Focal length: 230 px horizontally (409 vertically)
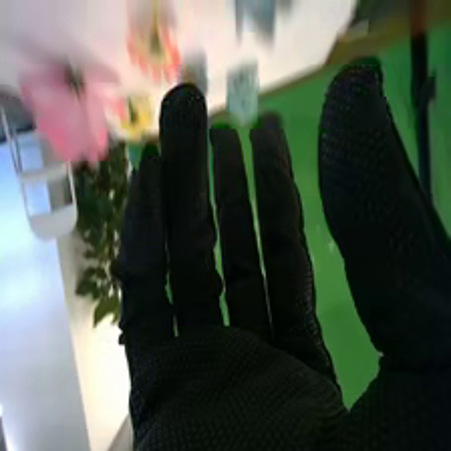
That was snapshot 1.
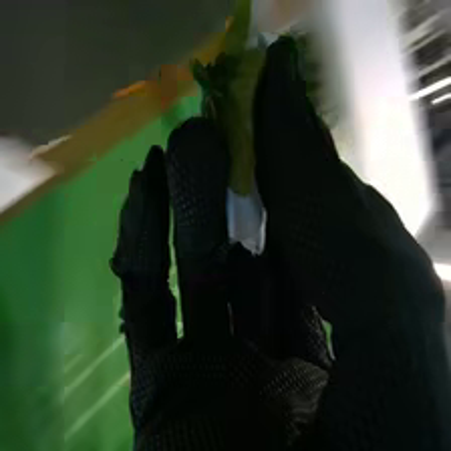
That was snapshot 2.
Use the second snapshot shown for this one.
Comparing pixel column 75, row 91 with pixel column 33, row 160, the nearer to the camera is pixel column 75, row 91.
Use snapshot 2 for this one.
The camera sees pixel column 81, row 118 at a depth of 0.27 m.
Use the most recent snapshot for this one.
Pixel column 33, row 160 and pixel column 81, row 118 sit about 0.07 m from each other.
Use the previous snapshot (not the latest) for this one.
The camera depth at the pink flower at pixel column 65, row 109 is 0.17 m.
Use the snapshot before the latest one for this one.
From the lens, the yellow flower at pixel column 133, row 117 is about 0.27 m away.
